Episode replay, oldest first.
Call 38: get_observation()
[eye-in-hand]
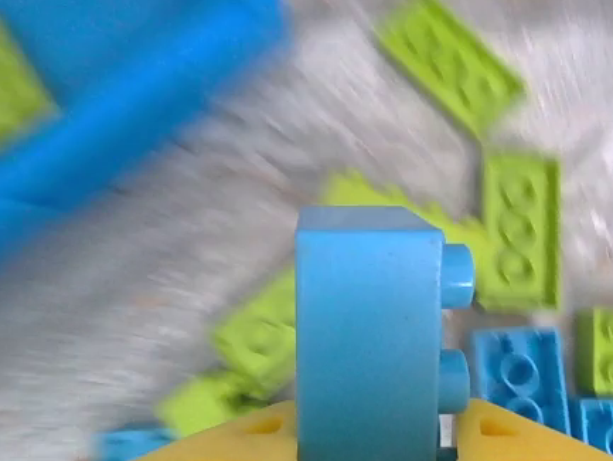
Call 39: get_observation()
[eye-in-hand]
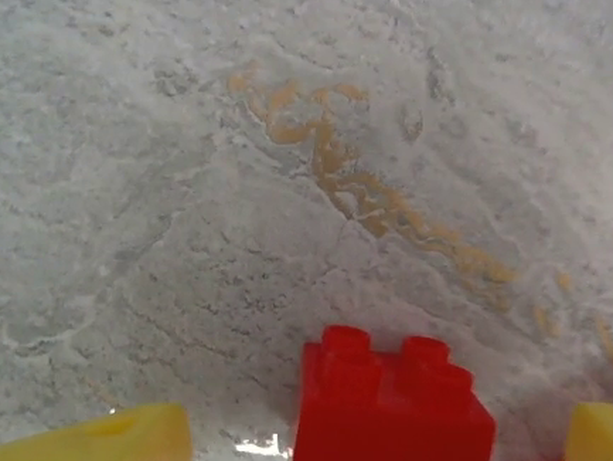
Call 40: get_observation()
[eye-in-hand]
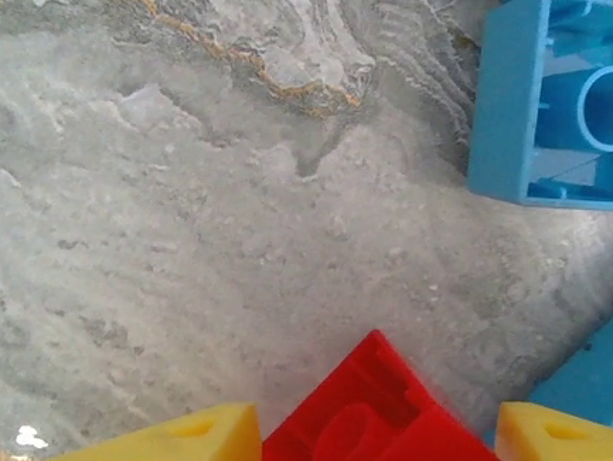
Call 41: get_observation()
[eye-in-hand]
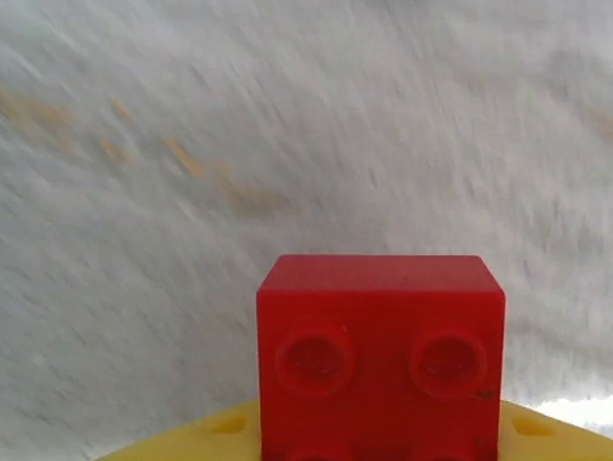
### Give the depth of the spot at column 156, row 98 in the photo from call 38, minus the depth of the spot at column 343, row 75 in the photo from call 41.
6.4 centimetres.

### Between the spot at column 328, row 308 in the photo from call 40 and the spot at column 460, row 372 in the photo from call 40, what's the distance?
3.1 centimetres.

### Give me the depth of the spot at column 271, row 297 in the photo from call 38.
22.1 centimetres.

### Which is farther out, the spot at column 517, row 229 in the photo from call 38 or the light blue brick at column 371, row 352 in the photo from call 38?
The spot at column 517, row 229 in the photo from call 38.

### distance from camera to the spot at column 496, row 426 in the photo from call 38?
7.8 centimetres.

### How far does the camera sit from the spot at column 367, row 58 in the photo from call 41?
13.2 centimetres.

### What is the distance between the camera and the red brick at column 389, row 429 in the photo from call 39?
8.6 centimetres.

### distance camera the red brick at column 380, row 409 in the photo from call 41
7.0 centimetres.

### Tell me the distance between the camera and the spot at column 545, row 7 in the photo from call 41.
13.2 centimetres.

